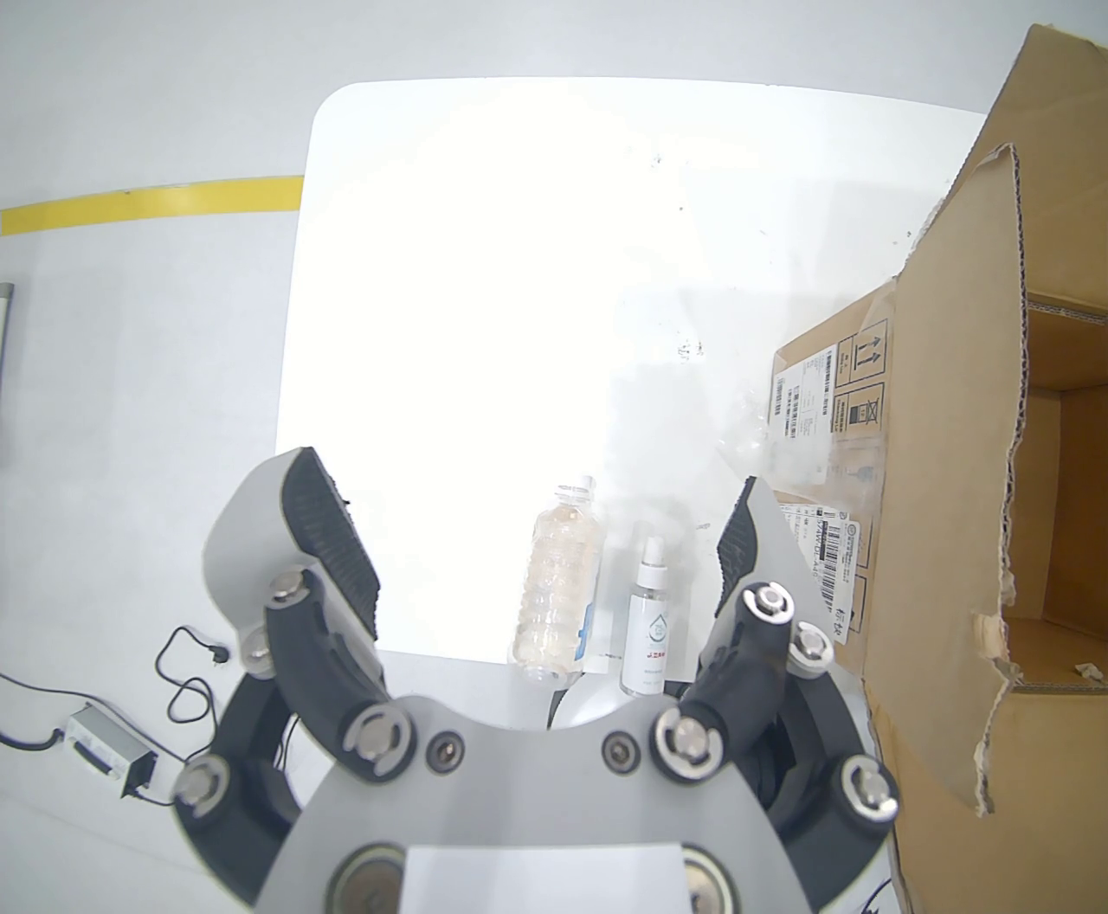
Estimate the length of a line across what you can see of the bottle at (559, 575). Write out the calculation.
Physical size ≈ 6.1 cm
Edges: (527, 570), (596, 582)
Size in pixels = sqrt((596 - 527)^2 + (582 - 570)^2) = 70 px
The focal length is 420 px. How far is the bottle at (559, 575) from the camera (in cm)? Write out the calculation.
Distance = focal length * physical size / size in pixels = 420 * 6.1 / 70 = 36.6 cm
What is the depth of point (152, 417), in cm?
108.5
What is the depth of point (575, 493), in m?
0.352
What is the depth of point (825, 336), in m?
0.305
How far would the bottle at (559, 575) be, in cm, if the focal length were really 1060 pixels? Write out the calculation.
Distance = focal length * physical size / size in pixels = 1060 * 6.1 / 70 = 92.4 cm
